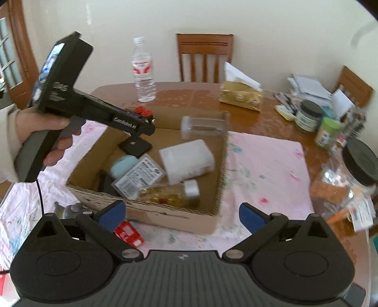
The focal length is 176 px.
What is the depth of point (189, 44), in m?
1.00
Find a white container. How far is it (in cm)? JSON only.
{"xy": [186, 161], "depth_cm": 28.8}
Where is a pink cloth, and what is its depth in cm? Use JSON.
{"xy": [267, 170], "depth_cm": 33.7}
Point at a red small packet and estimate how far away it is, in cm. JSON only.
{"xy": [128, 233], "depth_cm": 24.1}
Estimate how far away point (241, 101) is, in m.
0.49
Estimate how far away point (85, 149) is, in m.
0.41
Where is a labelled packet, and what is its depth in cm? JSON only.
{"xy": [139, 175], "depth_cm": 30.3}
